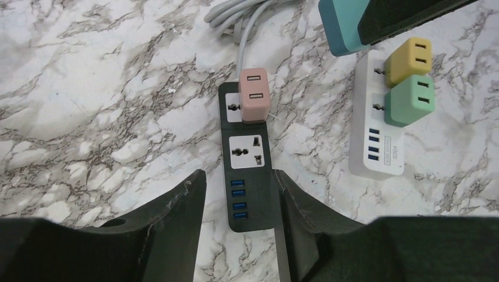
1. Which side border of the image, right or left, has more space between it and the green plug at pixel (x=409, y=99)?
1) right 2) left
2)
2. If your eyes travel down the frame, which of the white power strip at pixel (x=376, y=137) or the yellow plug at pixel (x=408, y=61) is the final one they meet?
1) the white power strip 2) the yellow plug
1)
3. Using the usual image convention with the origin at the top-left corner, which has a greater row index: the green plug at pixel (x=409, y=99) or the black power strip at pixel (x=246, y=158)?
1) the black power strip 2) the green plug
1)
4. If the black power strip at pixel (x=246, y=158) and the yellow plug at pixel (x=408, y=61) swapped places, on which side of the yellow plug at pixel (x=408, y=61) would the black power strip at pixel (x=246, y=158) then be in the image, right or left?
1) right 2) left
1)
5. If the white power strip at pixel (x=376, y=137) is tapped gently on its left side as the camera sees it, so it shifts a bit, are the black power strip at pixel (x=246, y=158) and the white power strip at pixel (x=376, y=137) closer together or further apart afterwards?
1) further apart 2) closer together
1)
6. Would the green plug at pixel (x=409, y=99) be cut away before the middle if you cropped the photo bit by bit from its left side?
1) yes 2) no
2)
